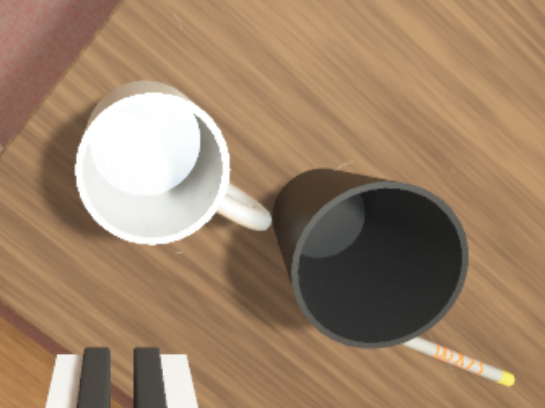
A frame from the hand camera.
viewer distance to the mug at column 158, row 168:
36 cm
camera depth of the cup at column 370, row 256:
38 cm
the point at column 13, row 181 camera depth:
35 cm
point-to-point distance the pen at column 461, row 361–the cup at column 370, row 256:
10 cm
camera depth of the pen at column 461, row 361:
43 cm
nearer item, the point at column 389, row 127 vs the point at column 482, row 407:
The point at column 389, row 127
